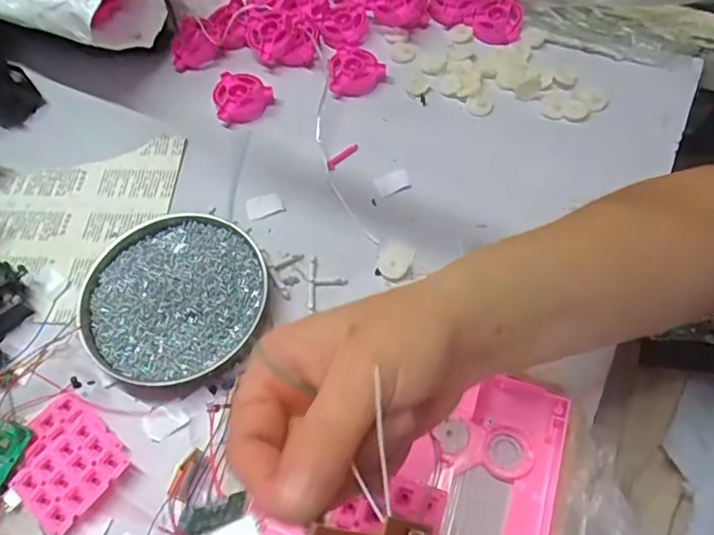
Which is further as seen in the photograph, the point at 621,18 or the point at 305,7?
the point at 305,7

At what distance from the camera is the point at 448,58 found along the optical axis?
0.54 metres

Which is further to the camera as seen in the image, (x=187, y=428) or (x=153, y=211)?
(x=153, y=211)

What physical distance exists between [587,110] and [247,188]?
0.31 meters

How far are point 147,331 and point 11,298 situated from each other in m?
0.11

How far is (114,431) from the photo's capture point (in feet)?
1.27

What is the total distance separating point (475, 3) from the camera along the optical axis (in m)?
0.56

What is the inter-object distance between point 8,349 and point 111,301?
0.09m

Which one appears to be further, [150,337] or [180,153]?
[180,153]

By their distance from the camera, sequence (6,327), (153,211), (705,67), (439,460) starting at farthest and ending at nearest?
(705,67) → (153,211) → (6,327) → (439,460)

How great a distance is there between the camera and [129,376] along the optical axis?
0.39m

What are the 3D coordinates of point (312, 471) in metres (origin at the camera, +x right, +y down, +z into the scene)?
(-0.015, 0.066, 0.182)

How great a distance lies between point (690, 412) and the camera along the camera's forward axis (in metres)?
0.41

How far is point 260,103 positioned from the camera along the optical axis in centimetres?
50.8

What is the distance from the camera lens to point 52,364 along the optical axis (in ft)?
1.32

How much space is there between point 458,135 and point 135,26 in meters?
0.33

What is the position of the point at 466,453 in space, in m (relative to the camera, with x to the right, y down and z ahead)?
(0.066, 0.112, 0.336)

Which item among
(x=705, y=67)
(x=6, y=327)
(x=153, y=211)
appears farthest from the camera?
(x=705, y=67)

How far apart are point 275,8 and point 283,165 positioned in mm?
183

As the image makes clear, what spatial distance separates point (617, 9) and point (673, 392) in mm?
349

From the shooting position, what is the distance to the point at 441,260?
437mm

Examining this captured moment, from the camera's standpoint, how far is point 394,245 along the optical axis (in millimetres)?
442

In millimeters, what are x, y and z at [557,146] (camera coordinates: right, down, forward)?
(173, -104, 481)
